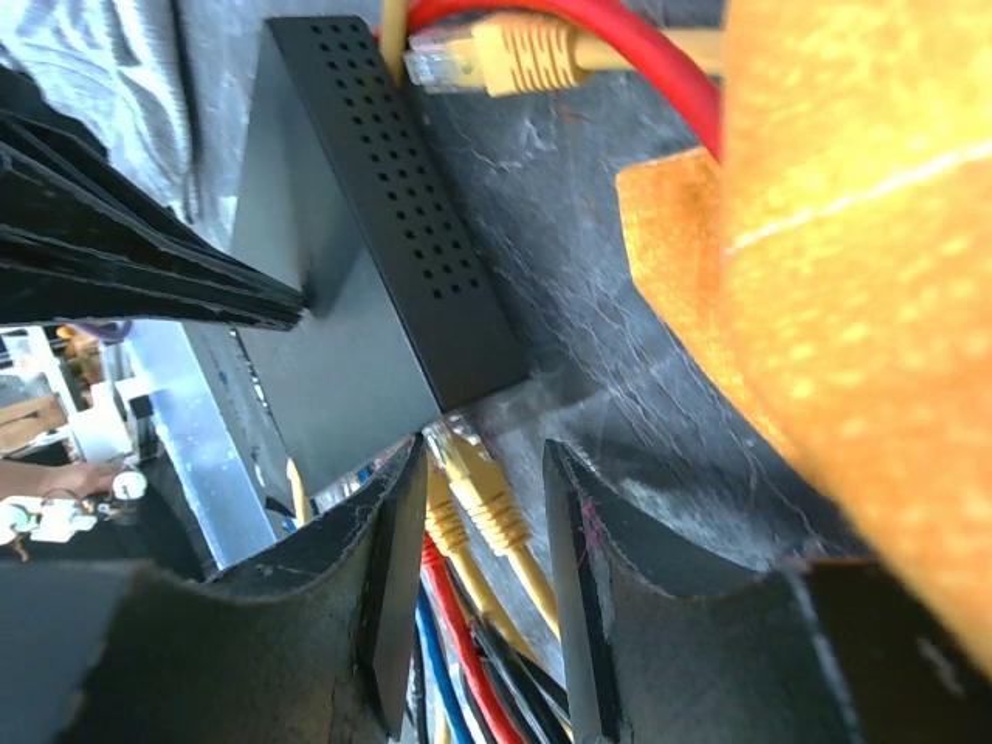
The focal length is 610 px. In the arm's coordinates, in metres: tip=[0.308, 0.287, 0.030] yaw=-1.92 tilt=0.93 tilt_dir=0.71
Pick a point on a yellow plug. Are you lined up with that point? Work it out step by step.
Yellow plug: pixel (495, 499)
Going straight down, the gripper lands at: (485, 458)
Error right in the picture ~ 0.003 m
Error up in the picture ~ -0.011 m
Picture right, in the arm's axes = (cos(yaw), sin(yaw)) = (cos(-1.92), sin(-1.92)) = (-0.342, -0.940)
Picture up, in the arm's axes = (-sin(yaw), cos(yaw)) = (0.940, -0.342)
Move = error right * picture right + error up * picture up = 0.003 * (-0.342, -0.940) + (-0.011) * (0.940, -0.342) = (-0.011, 0.001) m
Target = tip + move = (0.308, 0.287) + (-0.011, 0.001) = (0.297, 0.288) m
Length of the move = sqrt((-0.011)**2 + 0.001**2) = 0.011 m
Lined up (within 0.02 m)? 0.011 < 0.02, so yes
